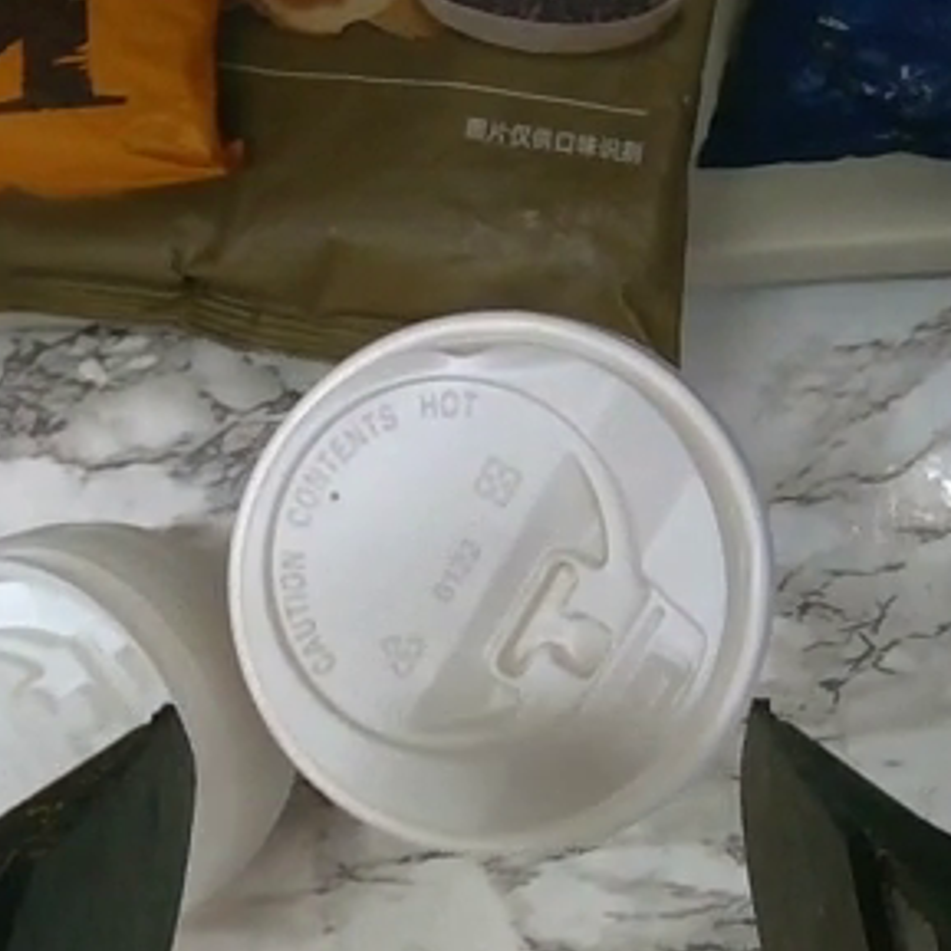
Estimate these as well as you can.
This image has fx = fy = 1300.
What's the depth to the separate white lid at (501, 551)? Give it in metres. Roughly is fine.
0.20 metres

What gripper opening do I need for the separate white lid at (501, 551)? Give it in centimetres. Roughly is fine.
9 centimetres

